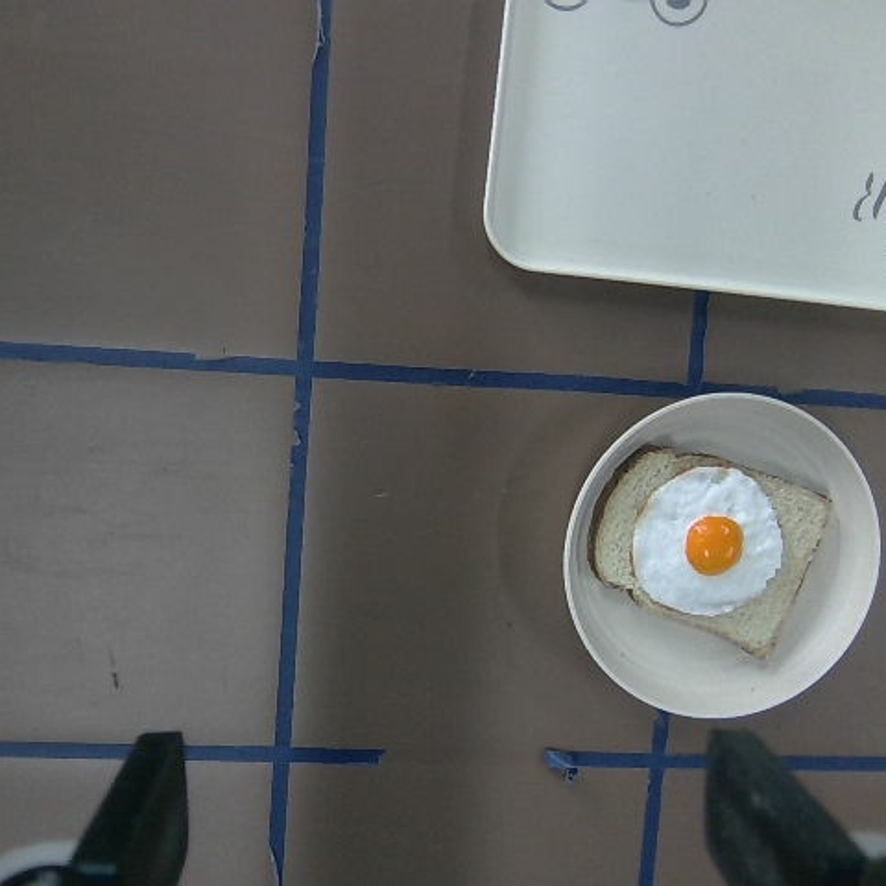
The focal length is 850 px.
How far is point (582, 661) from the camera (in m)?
0.541
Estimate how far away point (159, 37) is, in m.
0.486
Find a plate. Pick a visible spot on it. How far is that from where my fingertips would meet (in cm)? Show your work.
Where the fingertips would meet: pixel (438, 752), depth ≈ 16.0 cm
Plate: pixel (672, 665), depth ≈ 53.7 cm
Ahead = object depth − fingertip depth = 53.7 − 16.0 = 37.7 cm
Right of the fingertips ≈ 17.5 cm
Down from the fingertips ≈ 8.2 cm
Distance = √(ahead² + right² + down²) = √(37.7² + 17.5² + 8.2²) = 42.4 cm
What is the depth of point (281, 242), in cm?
50.2
